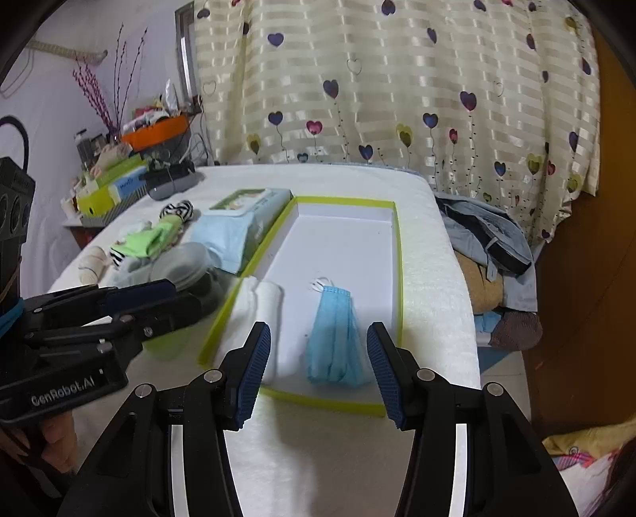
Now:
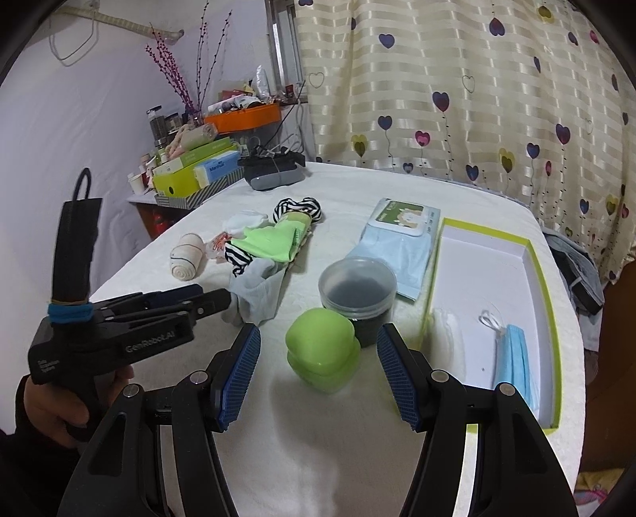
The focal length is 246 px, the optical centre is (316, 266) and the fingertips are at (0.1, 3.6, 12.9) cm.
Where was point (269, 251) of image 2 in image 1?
[135, 250]
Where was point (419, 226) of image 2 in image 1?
[246, 206]
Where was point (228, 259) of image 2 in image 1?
[113, 262]
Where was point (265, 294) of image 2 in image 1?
[128, 285]
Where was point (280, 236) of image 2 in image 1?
[147, 236]
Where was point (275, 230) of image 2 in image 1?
[147, 232]
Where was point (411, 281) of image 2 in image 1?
[232, 257]
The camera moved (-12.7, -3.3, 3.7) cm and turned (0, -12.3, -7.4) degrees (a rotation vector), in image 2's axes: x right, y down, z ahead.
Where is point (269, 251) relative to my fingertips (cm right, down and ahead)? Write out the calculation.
Match in image 1: (135, 250)
Lens distortion: too large to triangulate
Estimated depth: about 27.9 cm
Right of the camera = (x - centre x) * depth / focal length = (269 - 316) * 27.9 / 246 = -5.3 cm
Down from the camera = (y - centre y) * depth / focal length = (251 - 266) * 27.9 / 246 = -1.7 cm
Offset = (right, down, depth) - fingertips = (-5.3, -1.7, 27.9) - (0.1, 3.6, 12.9) = (-5.4, -5.3, 15.0) cm
Would the fingertips close on that exact spot? no
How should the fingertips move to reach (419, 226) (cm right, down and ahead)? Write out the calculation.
Match in image 1: (246, 206)
Lens distortion: too large to triangulate
Estimated depth: about 25.1 cm
Right of the camera: about 11.4 cm
Down from the camera: about -4.5 cm
Offset = (right, down, depth) - fingertips = (11.4, -4.5, 25.1) - (0.1, 3.6, 12.9) = (11.3, -8.1, 12.2) cm
Would the fingertips close on that exact spot? no
